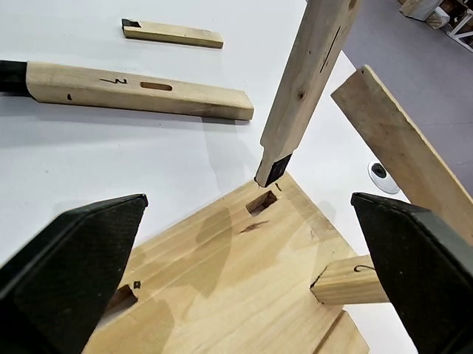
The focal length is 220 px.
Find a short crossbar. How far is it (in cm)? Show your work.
Pixel: (171, 33)
Edges: (122, 27), (223, 40)
Span in the image = √((223 - 122)² + (40 - 27)²) = 102 px
Real span ≈ 14.4 cm
Distance = focal length · real span / span in the image = 220 · 14.4 / 102 = 31.1 cm
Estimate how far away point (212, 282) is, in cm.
16.9
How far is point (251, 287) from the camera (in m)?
0.176
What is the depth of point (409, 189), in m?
0.150
